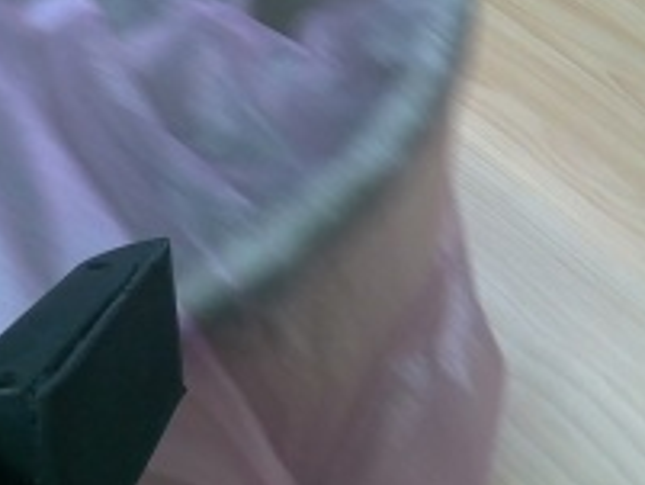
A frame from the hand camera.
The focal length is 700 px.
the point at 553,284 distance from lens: 13in
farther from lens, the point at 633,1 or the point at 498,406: the point at 633,1
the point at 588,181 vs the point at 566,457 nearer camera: the point at 566,457
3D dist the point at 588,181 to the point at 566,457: 6in
